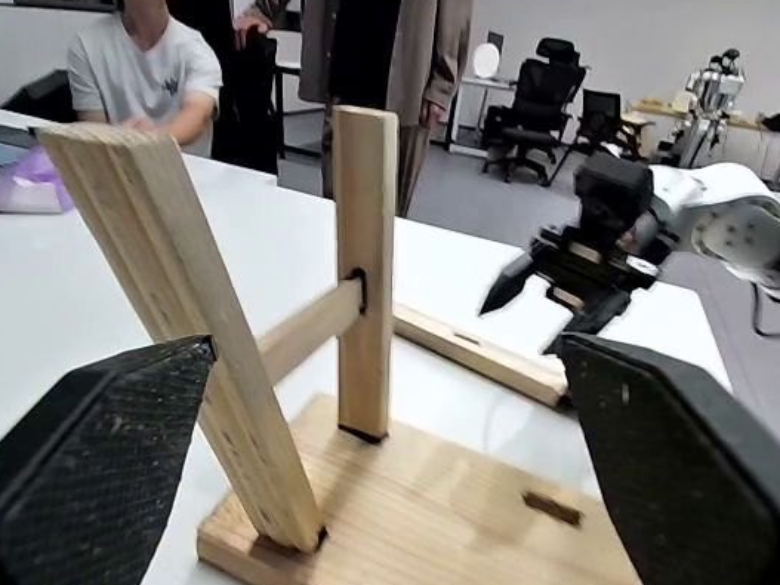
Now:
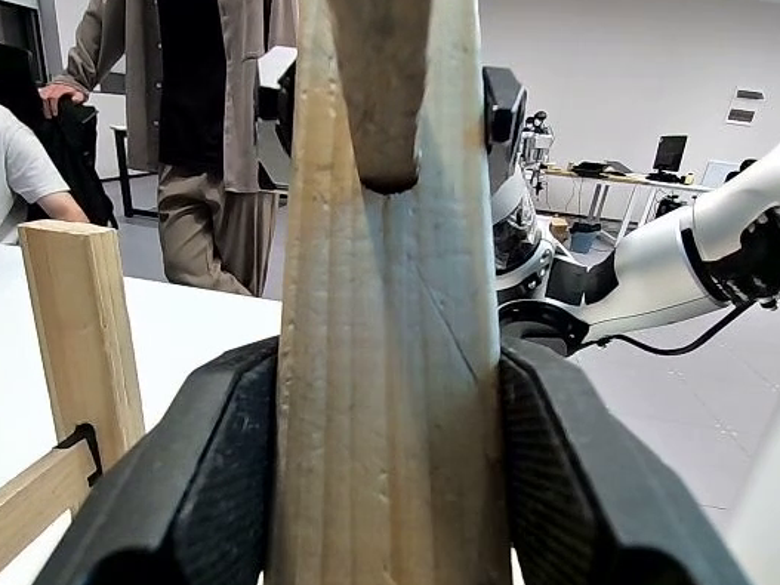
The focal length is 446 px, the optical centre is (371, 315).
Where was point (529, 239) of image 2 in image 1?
moved
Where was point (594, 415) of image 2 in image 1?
on the gripper
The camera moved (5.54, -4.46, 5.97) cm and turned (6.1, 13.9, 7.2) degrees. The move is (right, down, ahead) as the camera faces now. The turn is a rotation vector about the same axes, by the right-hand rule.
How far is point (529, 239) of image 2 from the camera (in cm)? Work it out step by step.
In image 1: it moved, so can't triangulate
Depth by eye ~ 33.0 cm
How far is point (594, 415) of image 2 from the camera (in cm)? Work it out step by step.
In image 1: it moves with the camera, so can't triangulate
Depth by eye ~ 6.3 cm
